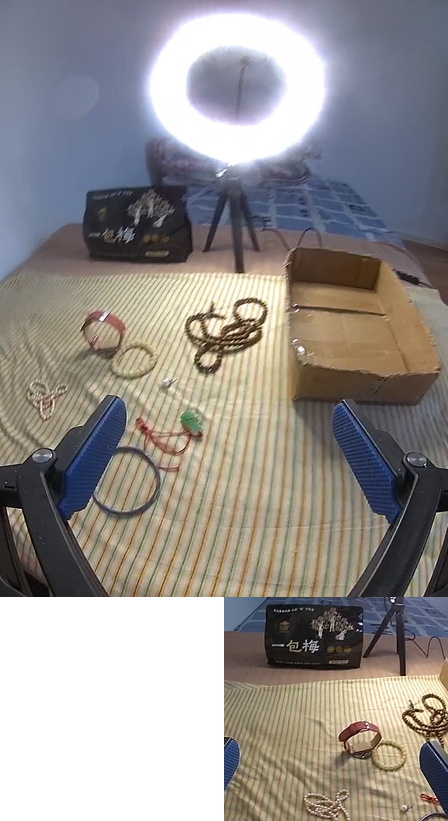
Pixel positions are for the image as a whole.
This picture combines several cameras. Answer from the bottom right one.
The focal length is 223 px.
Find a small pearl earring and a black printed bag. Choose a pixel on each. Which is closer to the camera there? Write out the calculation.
Small pearl earring: pixel (404, 808), depth ~ 24.9 cm
Black printed bag: pixel (314, 635), depth ~ 51.4 cm
Comparison: 24.9 < 51.4
Answer: small pearl earring
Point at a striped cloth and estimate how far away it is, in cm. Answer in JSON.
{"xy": [268, 710], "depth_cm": 40.9}
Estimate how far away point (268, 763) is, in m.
0.313
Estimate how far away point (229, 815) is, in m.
0.237
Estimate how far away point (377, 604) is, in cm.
111.3
